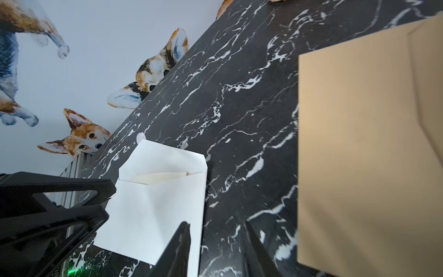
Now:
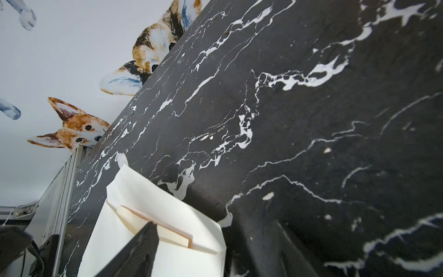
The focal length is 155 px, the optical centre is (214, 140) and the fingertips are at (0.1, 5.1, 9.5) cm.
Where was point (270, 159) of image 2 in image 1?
[229, 124]
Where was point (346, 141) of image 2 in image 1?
[259, 109]
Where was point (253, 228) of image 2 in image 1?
[221, 156]
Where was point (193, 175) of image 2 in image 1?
[187, 143]
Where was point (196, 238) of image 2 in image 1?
[191, 170]
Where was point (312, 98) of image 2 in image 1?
[247, 94]
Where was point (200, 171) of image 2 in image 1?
[191, 140]
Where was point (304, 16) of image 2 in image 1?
[245, 56]
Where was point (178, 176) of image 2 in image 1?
[177, 146]
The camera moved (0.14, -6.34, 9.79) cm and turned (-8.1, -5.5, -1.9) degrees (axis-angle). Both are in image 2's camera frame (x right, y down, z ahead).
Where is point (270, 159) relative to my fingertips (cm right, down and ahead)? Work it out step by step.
In image 1: (229, 124)
Lens distortion: small
Corrected for the turn = (229, 124) rotated by (8.1, 5.5, 1.9) degrees = (246, 102)
Shift in y = 102 - 159 = -57 px
Pixels from centre = 102 - 140 = -38 px
Depth = (focal length * move down - pixels from centre * move ahead) / shift = (155 * (-6.34) - (-38) * 9.79) / (-57) = (-982.7 - (-372.02)) / (-57) = -610.68 / (-57) = 10.7 cm
Right of the camera = (x - centre x) * depth / focal length = (270 - 214) * 10.7 / 155 = 3.9 cm
Down from the camera = (y - centre y) * depth / focal length = (159 - 140) * 10.7 / 155 = 1.3 cm
Offset = (right, down, depth) - fingertips = (3.9, 1.3, 10.7) - (0.1, 5.1, 9.5) = (3.8, -3.8, 1.2) cm
Would closing now pinch that exact spot? no
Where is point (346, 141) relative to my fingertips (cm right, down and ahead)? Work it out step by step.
In image 1: (259, 109)
Lens distortion: small
Corrected for the turn = (259, 109) rotated by (8.1, 5.5, 1.9) degrees = (279, 86)
Shift in x = 279 - 346 = -67 px
Pixels from centre = 279 - 214 = 65 px
Depth = (focal length * move right - pixels from centre * move ahead) / shift = (155 * 0.14 - 65 * 9.79) / (-67) = (21.7 - 636.35) / (-67) = -614.65 / (-67) = 9.2 cm
Right of the camera = (x - centre x) * depth / focal length = (346 - 214) * 9.2 / 155 = 7.8 cm
Down from the camera = (y - centre y) * depth / focal length = (141 - 140) * 9.2 / 155 = 0.1 cm
Offset = (right, down, depth) - fingertips = (7.8, 0.1, 9.2) - (0.1, 5.1, 9.5) = (7.7, -5.0, -0.3) cm
Would closing now pinch that exact spot? no
